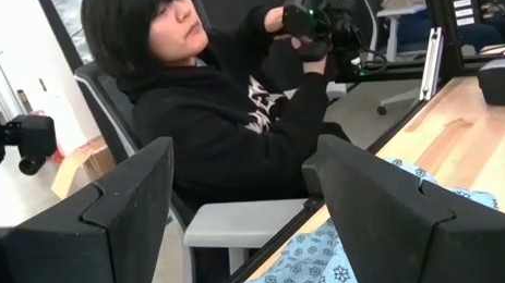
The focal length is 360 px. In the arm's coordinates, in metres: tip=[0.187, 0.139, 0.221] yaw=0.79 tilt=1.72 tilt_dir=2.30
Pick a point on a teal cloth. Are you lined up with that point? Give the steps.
Teal cloth: pixel (312, 270)
Going straight down, the gripper lands: below the image
Offset right in the image: about 0.004 m
Offset up in the image: about 0.206 m
Image right, in the arm's axes = (cos(yaw), sin(yaw)) = (cos(0.79), sin(0.79)) = (0.704, 0.710)
Image up, in the arm's axes = (-sin(yaw), cos(yaw)) = (-0.710, 0.704)
Move = offset right * image right + offset up * image up = 0.004 * (0.704, 0.710) + 0.206 * (-0.710, 0.704) = (-0.143, 0.148) m
New position = tip + move = (0.187, 0.139) + (-0.143, 0.148) = (0.044, 0.287) m
Length of the move = sqrt((-0.143)^2 + 0.148^2) = 0.206 m
Lined up (within 0.02 m)? 0.206 >= 0.02, so no
